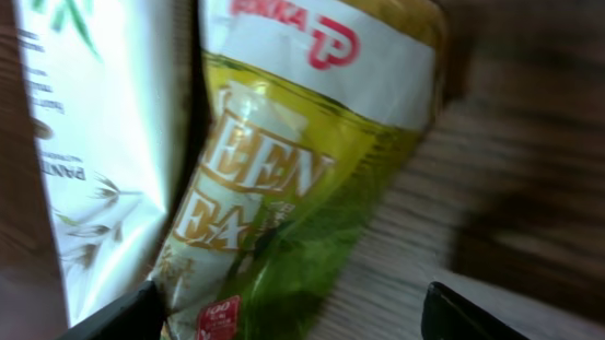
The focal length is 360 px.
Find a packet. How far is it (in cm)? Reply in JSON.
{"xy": [104, 25], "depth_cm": 10.5}
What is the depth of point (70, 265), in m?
0.136
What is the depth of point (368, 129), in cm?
7.7
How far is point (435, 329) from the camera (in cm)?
8.7
